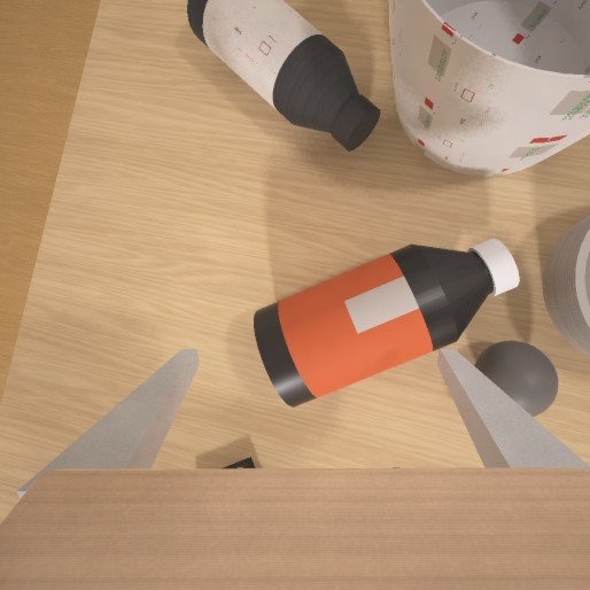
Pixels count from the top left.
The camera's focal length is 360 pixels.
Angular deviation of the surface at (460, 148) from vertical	7°
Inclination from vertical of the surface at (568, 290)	2°
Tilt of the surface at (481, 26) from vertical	90°
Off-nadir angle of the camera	11°
